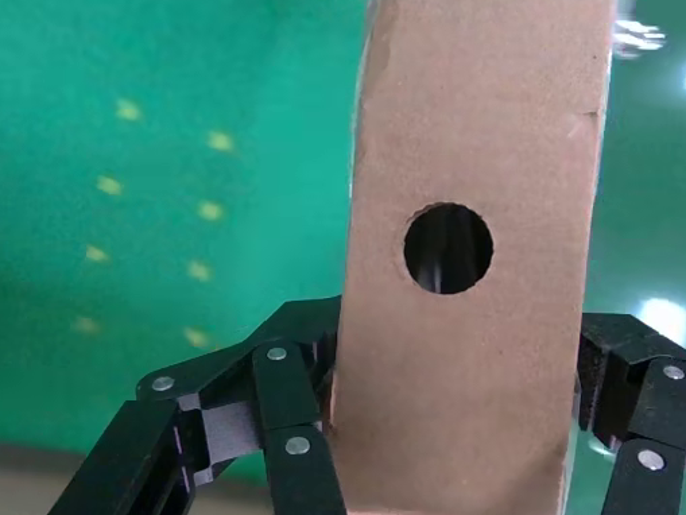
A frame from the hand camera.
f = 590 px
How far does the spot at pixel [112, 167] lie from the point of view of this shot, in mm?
~462 millimetres
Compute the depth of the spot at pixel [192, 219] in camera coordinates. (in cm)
~47.2 centimetres
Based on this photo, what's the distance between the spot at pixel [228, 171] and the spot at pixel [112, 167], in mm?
~84 millimetres
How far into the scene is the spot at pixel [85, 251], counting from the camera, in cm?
~45.4 centimetres
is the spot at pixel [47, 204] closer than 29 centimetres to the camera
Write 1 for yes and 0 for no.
0
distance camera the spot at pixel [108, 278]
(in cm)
~45.7 centimetres
